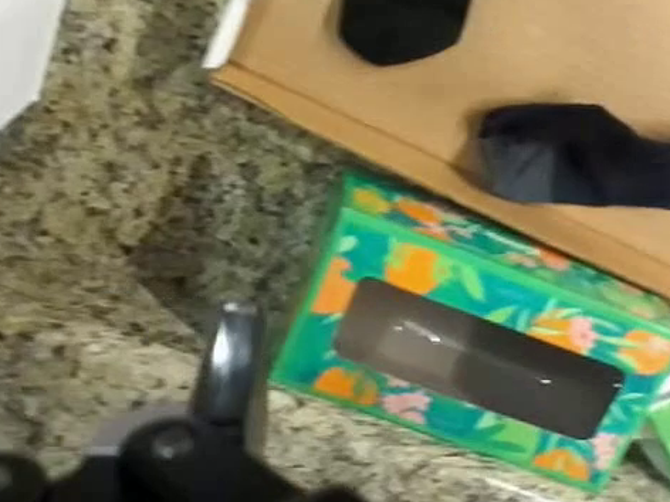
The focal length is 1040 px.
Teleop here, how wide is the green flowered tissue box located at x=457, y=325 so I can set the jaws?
134 mm
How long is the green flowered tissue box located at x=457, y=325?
224 mm
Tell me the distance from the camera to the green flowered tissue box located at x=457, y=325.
619 mm
